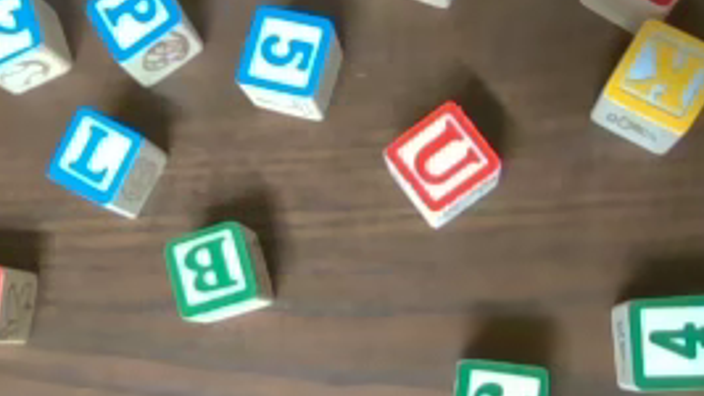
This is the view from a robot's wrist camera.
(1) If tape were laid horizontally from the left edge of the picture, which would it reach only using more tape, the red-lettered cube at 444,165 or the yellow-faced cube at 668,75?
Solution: the yellow-faced cube
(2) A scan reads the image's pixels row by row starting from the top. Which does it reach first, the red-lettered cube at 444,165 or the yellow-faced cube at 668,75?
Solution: the yellow-faced cube
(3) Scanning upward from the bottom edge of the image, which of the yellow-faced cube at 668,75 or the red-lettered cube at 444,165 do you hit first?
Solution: the red-lettered cube
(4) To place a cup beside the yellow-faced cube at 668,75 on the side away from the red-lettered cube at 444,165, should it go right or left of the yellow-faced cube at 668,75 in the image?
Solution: right
